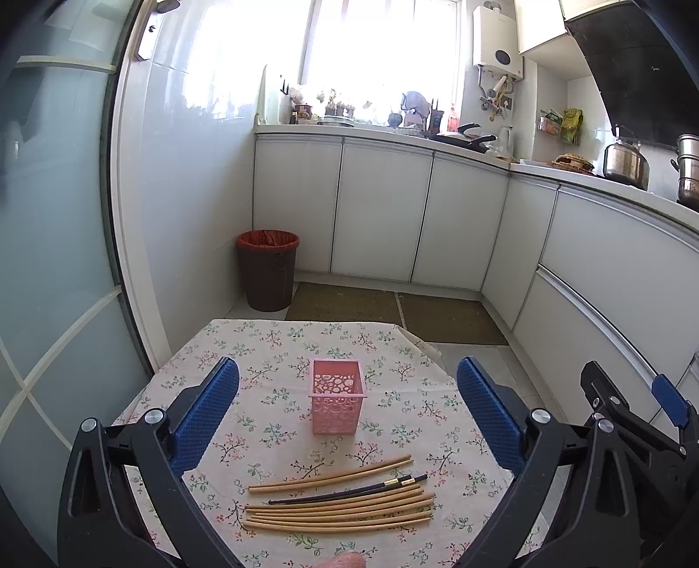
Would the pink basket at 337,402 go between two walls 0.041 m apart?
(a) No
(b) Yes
a
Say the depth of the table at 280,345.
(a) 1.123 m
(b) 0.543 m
b
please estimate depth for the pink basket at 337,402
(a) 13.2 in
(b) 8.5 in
a
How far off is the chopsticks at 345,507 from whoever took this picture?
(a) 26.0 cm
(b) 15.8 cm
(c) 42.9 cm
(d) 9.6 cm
a
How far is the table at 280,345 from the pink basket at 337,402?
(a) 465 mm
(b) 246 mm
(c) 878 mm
b
